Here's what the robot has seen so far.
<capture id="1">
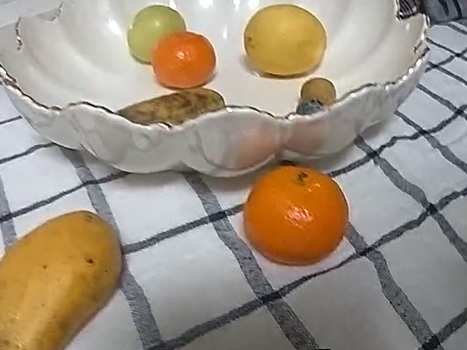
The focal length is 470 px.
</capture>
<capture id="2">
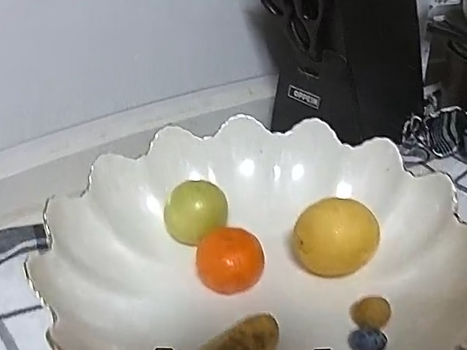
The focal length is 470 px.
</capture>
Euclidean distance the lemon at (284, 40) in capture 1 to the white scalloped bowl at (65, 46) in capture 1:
16.9 cm.
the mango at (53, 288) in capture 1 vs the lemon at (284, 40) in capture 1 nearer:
The mango.
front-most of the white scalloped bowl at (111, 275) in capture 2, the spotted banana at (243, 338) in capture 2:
The spotted banana.
